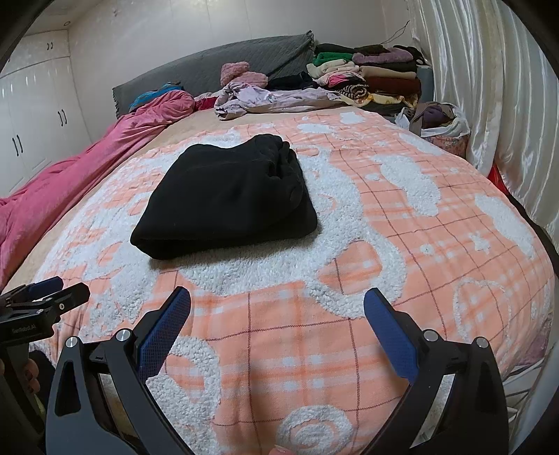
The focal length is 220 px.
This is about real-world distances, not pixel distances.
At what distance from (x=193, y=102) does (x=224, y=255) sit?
1764 mm

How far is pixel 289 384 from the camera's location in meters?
0.12

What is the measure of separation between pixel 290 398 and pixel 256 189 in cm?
18.1

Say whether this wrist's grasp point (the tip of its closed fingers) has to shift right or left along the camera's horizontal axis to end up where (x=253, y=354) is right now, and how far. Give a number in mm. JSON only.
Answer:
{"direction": "left", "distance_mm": 20}

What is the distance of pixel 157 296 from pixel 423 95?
2.04 metres

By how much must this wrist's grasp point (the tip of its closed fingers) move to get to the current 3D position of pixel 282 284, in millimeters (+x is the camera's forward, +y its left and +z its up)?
(57, -3, -11)

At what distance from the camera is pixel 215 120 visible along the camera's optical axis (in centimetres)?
91.7

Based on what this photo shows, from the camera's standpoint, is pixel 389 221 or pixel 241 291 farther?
pixel 389 221

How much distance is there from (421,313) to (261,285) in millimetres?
143

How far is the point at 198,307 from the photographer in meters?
0.18

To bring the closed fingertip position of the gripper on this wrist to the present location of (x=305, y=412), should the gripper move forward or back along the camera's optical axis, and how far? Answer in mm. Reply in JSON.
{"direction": "back", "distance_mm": 22}

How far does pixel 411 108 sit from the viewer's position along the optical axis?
121.9 cm

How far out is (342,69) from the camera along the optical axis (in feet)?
4.17

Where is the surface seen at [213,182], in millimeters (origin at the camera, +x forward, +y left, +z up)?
(230, 72, 53)

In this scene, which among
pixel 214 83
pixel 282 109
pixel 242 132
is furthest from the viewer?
pixel 214 83

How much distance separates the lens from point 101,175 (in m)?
0.65

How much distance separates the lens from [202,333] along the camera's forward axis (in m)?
0.16

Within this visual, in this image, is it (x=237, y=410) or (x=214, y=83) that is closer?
(x=237, y=410)

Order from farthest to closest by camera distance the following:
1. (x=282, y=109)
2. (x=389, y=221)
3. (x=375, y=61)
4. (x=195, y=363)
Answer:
(x=375, y=61), (x=282, y=109), (x=389, y=221), (x=195, y=363)

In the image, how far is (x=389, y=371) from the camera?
0.385ft

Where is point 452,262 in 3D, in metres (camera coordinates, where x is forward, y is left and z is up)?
(0.163, -0.178, -0.033)

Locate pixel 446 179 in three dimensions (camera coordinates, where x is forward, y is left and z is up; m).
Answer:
(0.273, -0.284, 0.085)

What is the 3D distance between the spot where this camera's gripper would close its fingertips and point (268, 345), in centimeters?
5.5

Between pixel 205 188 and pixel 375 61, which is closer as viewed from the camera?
pixel 205 188

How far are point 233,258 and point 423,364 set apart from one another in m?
0.19

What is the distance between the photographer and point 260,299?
0.580 feet

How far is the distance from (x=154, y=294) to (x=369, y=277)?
0.21 meters
